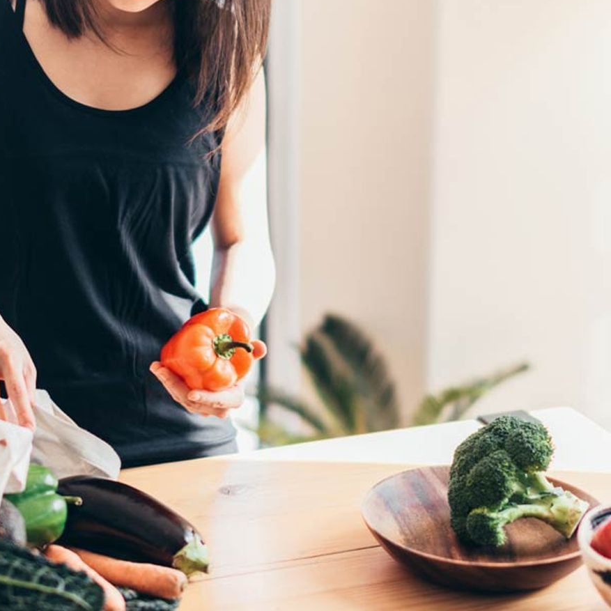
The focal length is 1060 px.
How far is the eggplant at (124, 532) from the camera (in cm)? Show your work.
Edge pixels: (66, 520), (208, 554)
Actual size ~ 15.5 cm
Size in the image = sqrt((208 - 66)**2 + (554 - 520)**2) = 146 px
Depth = focal length * actual size / size in the image = 1060 * 15.5 / 146 = 112.5 cm
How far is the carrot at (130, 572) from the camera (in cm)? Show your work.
Edge pixels: (74, 553), (186, 580)
Actual size ~ 11.6 cm
Size in the image = sqrt((186 - 74)**2 + (580 - 553)**2) = 115 px
Depth = focal length * actual size / size in the image = 1060 * 11.6 / 115 = 106.9 cm
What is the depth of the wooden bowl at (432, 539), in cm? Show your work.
Edge pixels: (371, 488), (550, 586)
Actual size ~ 21.7 cm
Size in the image = sqrt((550 - 371)**2 + (586 - 488)**2) = 204 px
Depth = focal length * actual size / size in the image = 1060 * 21.7 / 204 = 112.8 cm
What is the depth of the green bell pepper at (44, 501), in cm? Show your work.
Edge pixels: (72, 495), (33, 547)
Actual size ~ 6.6 cm
Size in the image = sqrt((72 - 33)**2 + (547 - 495)**2) = 65 px
Depth = focal length * actual size / size in the image = 1060 * 6.6 / 65 = 107.6 cm
